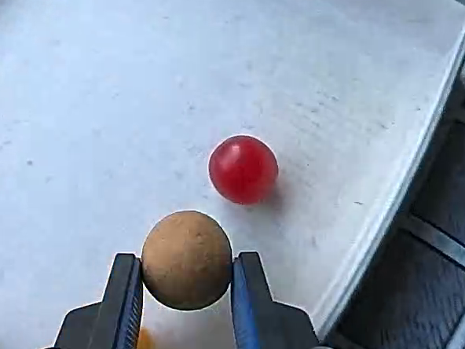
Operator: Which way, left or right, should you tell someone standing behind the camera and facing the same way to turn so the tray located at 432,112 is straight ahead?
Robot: right
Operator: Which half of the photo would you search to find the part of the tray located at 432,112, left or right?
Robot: right
